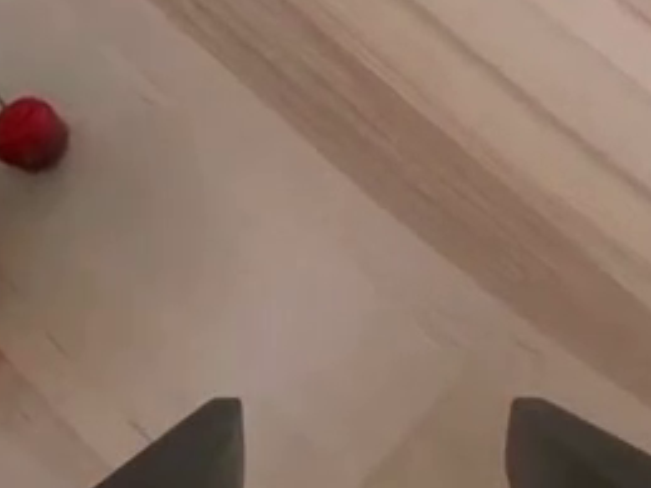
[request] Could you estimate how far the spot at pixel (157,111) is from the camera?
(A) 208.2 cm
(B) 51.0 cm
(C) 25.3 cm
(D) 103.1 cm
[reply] (C)
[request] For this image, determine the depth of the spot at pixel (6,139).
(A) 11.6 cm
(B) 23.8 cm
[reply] (B)
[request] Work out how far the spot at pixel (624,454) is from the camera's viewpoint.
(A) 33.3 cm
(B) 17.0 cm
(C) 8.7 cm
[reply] (C)
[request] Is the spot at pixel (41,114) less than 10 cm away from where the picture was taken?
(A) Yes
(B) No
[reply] (B)
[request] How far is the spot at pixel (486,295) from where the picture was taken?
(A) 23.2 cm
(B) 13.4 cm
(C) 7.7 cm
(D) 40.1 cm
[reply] (A)
